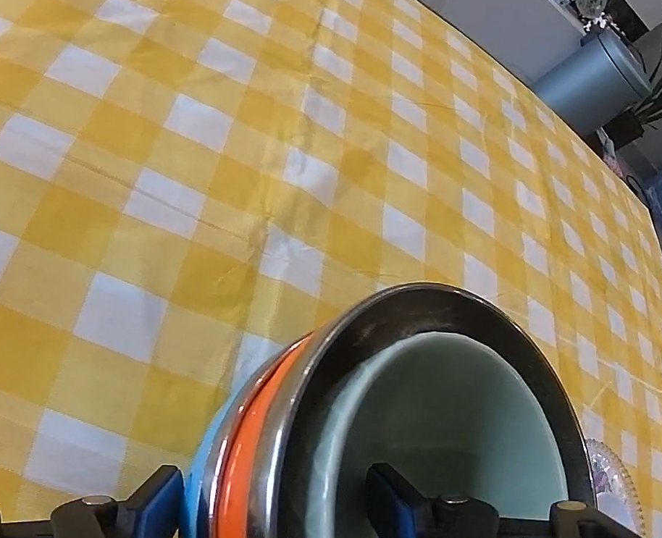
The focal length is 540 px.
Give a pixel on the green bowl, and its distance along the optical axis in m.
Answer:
(462, 430), 0.153 m

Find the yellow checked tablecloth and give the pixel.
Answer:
(56, 155)

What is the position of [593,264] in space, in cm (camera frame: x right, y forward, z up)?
(23.2, 43.9, 1.0)

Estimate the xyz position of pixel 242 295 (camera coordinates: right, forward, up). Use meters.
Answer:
(-0.035, 0.215, -0.011)

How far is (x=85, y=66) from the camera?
221 mm

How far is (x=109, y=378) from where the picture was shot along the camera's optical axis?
0.555ft

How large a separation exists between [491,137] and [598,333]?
6.97 inches

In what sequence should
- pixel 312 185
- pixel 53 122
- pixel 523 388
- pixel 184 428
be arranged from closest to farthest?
pixel 523 388 → pixel 184 428 → pixel 53 122 → pixel 312 185

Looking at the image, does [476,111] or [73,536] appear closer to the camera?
[73,536]

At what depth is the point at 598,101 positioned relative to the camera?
146.2cm

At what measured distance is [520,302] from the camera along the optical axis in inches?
13.24

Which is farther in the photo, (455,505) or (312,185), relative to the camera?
(312,185)

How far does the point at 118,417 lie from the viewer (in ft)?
0.540

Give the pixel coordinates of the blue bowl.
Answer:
(190, 505)

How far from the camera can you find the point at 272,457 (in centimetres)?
9.3

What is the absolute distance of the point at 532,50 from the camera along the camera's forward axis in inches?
62.24

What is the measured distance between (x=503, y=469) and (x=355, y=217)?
0.154 m

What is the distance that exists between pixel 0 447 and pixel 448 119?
353mm

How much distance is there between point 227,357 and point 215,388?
14 millimetres

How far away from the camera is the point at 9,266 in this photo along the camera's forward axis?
0.165 meters
